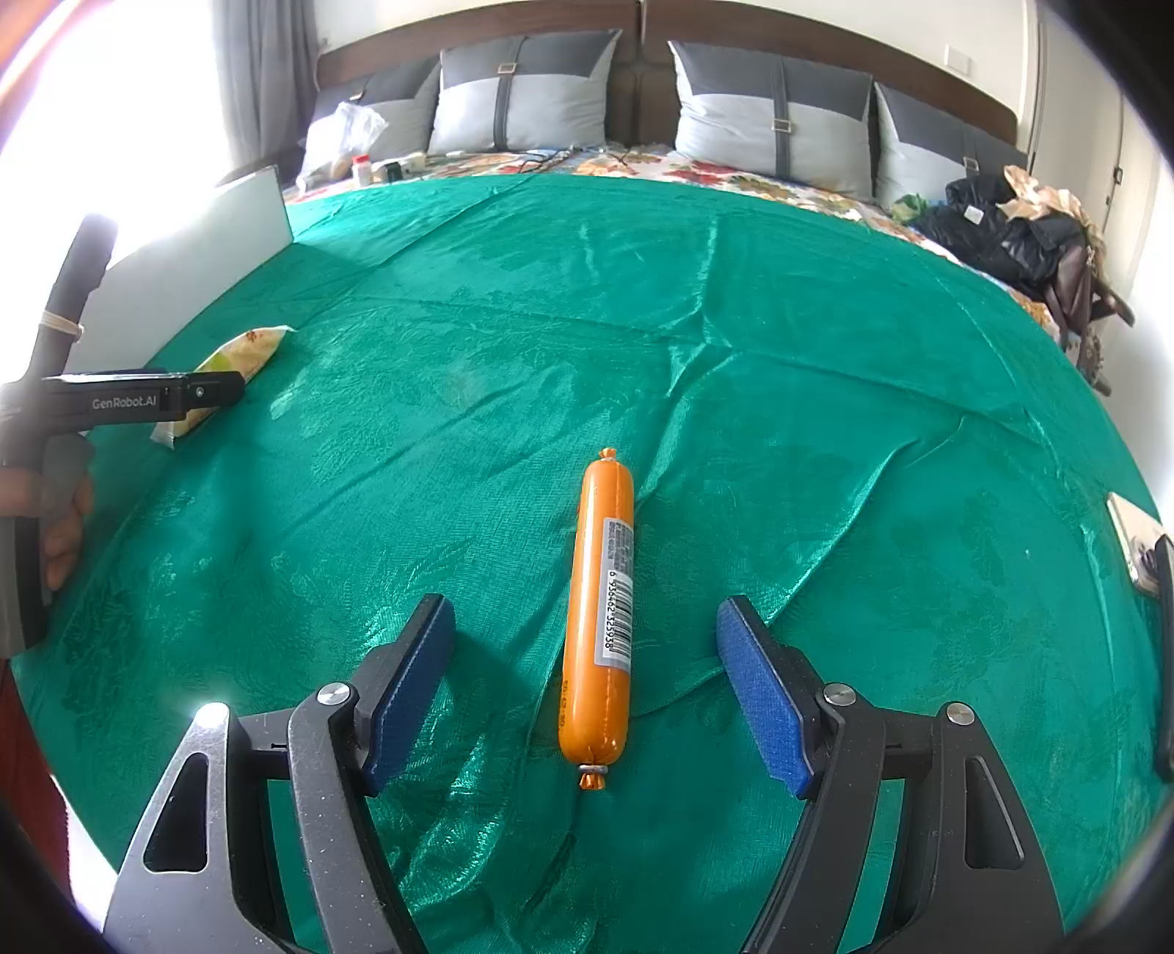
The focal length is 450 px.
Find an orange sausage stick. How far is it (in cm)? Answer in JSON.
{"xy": [600, 617], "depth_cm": 10.4}
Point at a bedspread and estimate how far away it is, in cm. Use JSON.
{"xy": [808, 368], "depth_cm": 19.7}
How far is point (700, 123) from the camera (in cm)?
87.0
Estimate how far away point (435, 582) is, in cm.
12.9
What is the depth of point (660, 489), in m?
0.151
